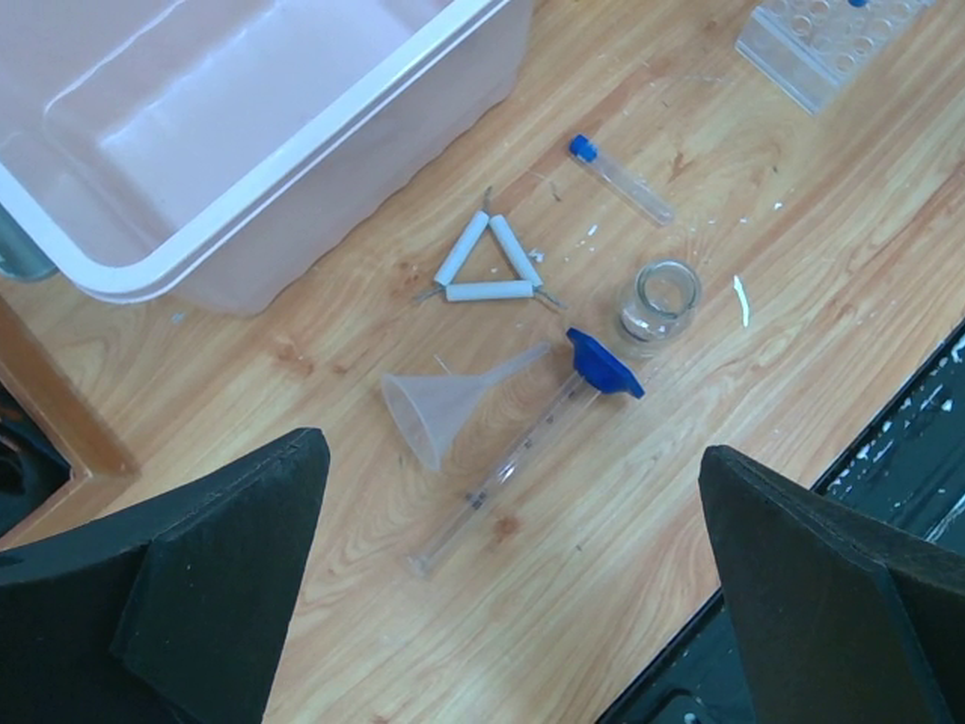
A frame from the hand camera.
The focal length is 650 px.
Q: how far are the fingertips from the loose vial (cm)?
32.6 cm.
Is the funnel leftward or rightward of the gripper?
Left.
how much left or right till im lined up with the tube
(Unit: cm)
Left: 0.8 cm.
